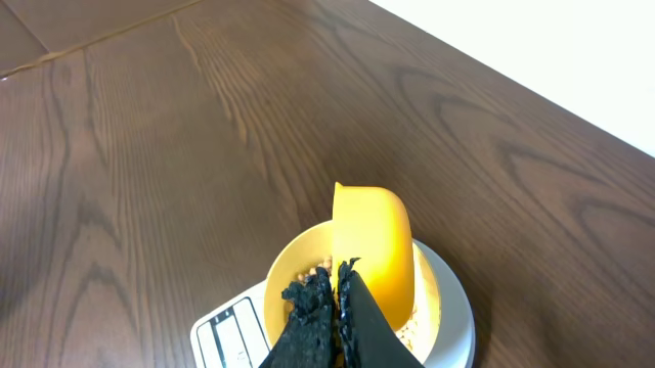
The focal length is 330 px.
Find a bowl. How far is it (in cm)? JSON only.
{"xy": [308, 249], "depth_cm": 26.4}
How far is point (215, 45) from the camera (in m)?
0.630
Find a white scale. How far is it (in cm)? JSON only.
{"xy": [230, 343], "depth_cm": 27.8}
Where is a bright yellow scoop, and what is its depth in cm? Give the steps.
Location: (372, 238)
Edge pixels: (332, 255), (412, 257)
Size in the image = sqrt((412 - 332)^2 + (257 - 255)^2) = 80 px
Actual size ≈ 3.0 cm
Depth = focal length * actual size / size in the image = 330 * 3.0 / 80 = 12.4 cm
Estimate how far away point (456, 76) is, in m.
0.470
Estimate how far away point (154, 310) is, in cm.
32.6
